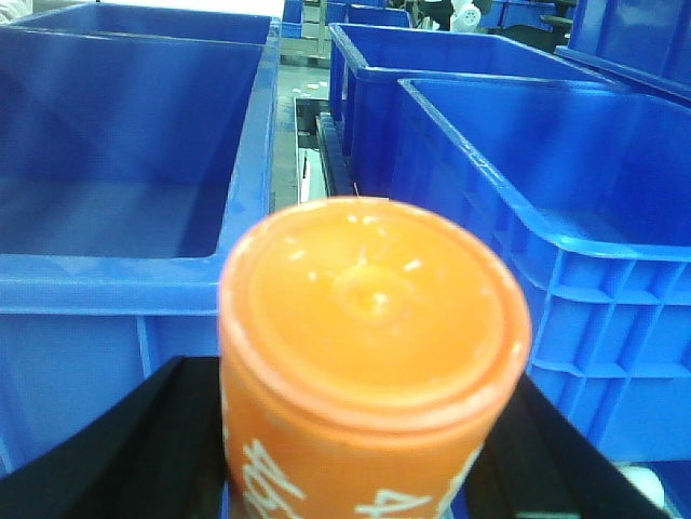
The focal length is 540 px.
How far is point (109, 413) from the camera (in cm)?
8.2
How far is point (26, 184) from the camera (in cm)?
62.3
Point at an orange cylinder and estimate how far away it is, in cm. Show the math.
Location: (373, 314)
Endpoints: (220, 357), (527, 357)
Size in pixels = 527 - 220 = 307 px
Real size ≈ 4.4 cm
Depth = focal length · real size / size in pixels = 540 · 4.4 / 307 = 7.7 cm
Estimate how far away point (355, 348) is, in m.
0.074
